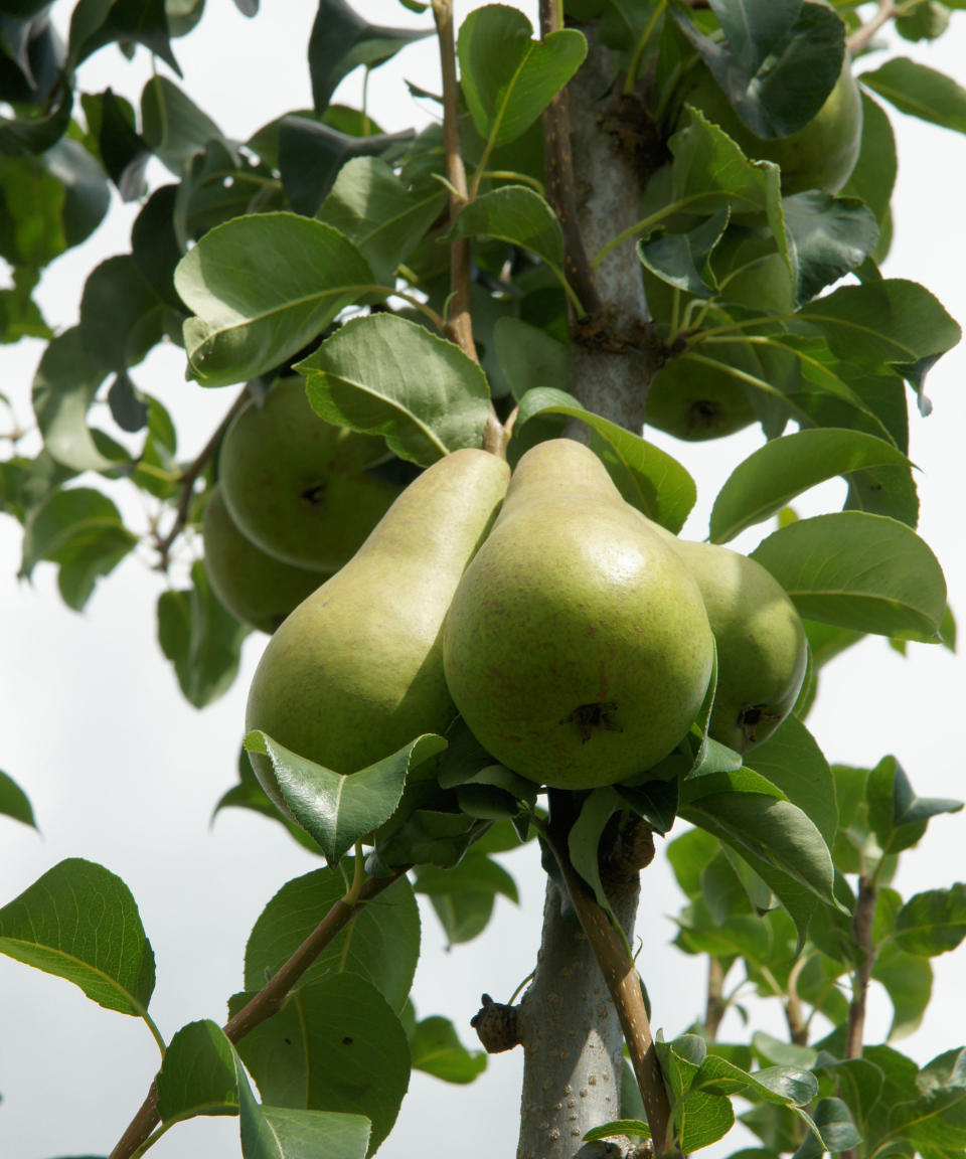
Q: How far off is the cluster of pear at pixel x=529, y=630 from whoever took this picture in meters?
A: Close to 0.456 metres.
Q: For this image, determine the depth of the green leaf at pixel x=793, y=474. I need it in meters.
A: Roughly 0.576 metres.
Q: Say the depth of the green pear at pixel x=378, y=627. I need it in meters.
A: 0.491 metres from the camera.
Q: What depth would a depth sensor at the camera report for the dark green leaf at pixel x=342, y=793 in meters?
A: The dark green leaf at pixel x=342, y=793 sits about 0.445 metres away.
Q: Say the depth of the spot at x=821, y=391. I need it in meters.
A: It's roughly 0.673 metres from the lens.
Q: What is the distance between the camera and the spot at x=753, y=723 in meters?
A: About 0.525 metres from the camera.
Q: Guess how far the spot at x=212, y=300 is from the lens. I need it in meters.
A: Roughly 0.560 metres from the viewpoint.
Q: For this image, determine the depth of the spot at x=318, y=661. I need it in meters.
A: Its depth is about 0.486 metres.
